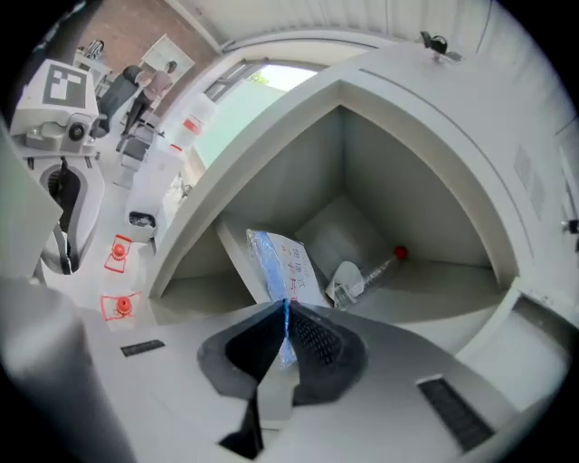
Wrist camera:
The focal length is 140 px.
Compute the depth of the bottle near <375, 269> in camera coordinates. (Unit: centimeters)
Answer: roughly 32.6 cm
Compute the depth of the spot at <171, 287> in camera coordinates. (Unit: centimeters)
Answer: roughly 22.2 cm
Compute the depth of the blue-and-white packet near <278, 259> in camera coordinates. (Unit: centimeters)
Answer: roughly 12.0 cm
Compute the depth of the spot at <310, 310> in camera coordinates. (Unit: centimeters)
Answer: roughly 8.9 cm
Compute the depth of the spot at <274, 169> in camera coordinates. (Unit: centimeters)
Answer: roughly 19.3 cm
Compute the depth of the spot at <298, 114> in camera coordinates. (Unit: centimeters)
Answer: roughly 10.4 cm
